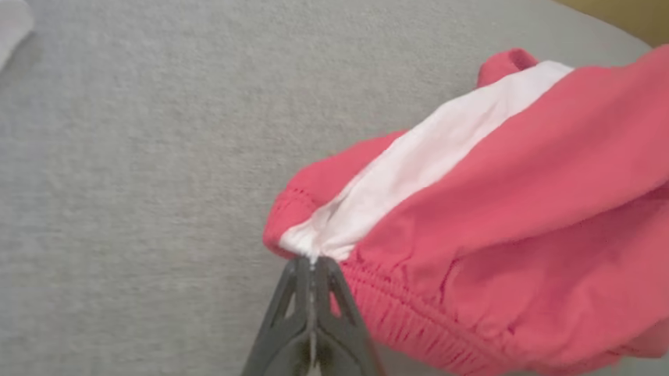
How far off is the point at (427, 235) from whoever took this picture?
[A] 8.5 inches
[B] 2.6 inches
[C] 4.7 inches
[C]
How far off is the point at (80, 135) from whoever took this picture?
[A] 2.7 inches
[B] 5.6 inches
[B]
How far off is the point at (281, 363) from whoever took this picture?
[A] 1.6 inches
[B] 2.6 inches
[B]
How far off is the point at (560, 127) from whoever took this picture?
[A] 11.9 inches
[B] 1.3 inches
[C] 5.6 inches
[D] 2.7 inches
[C]
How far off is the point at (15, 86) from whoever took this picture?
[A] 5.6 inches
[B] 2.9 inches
[A]
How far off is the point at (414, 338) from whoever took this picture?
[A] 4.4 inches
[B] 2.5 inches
[A]
